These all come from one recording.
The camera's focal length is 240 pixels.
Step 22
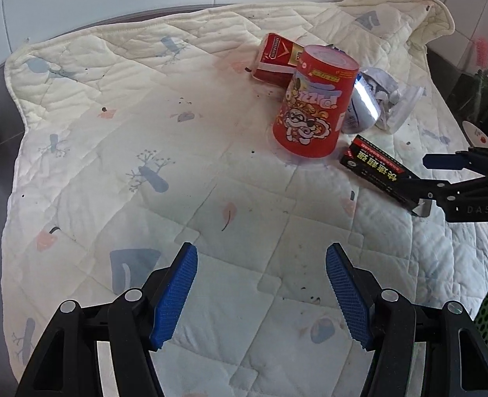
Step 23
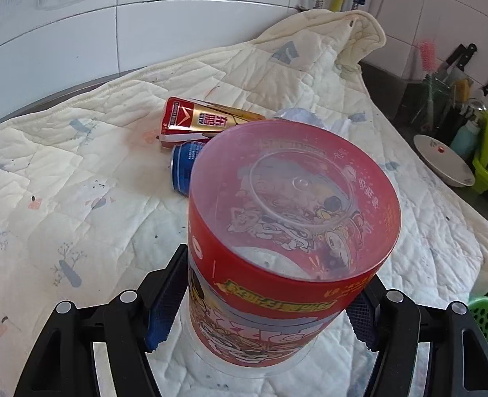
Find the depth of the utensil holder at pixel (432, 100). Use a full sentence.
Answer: The camera depth at the utensil holder at pixel (432, 100) is 19.4 inches.
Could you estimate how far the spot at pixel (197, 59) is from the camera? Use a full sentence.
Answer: Measured from the camera, the spot at pixel (197, 59) is 12.8 inches away.
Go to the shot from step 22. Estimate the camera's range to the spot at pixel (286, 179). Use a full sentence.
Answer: The z-distance from the camera to the spot at pixel (286, 179) is 9.6 inches.
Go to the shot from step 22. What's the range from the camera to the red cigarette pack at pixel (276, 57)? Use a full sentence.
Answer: The z-distance from the camera to the red cigarette pack at pixel (276, 57) is 10.9 inches.
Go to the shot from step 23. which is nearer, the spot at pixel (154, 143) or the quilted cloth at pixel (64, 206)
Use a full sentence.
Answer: The spot at pixel (154, 143) and the quilted cloth at pixel (64, 206) differ in depth, and the closer of them is the quilted cloth at pixel (64, 206).
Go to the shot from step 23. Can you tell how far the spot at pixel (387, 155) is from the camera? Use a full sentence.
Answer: Seen from the camera, the spot at pixel (387, 155) lies at a depth of 15.2 inches.
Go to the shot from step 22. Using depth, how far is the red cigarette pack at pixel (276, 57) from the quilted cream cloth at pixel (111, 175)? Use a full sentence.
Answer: The distance of the red cigarette pack at pixel (276, 57) from the quilted cream cloth at pixel (111, 175) is about 9.7 inches.
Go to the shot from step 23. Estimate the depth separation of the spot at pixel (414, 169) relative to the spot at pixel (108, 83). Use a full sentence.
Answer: Along the optical axis, the spot at pixel (414, 169) is offset behind the spot at pixel (108, 83) by 4.2 inches.
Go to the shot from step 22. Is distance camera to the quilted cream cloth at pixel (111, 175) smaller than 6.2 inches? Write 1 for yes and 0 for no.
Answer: 0
